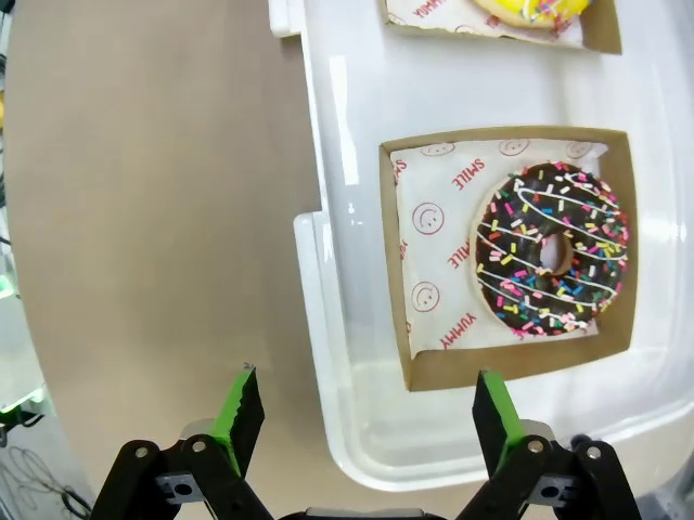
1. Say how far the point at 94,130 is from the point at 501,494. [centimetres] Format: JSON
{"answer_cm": 29.6}
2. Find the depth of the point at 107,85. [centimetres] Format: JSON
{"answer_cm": 21.4}
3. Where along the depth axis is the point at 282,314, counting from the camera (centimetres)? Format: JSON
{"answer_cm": 24.0}
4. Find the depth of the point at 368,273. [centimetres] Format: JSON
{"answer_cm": 22.2}
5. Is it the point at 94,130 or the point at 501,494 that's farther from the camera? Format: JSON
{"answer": "point at 94,130"}
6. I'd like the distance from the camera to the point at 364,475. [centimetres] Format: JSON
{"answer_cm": 23.3}
